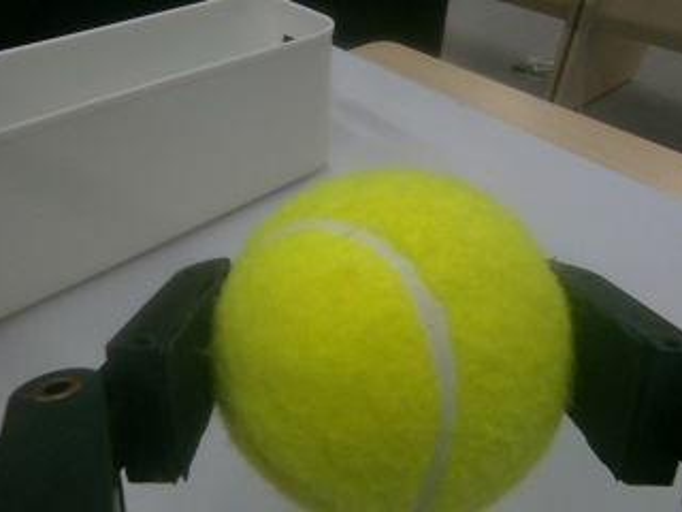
Camera-to-spot at 561,101 range? (in centimetres) Answer: 161.5 cm
Can you measure the spot at 678,378 to the spot at 638,412? (in centimetres) Answer: 0.7 cm
Need the farther of the spot at 678,378 and the spot at 572,60 from the camera. Answer: the spot at 572,60
Need depth of the spot at 50,359 from the camera. (in centimetres) Answer: 21.9 cm
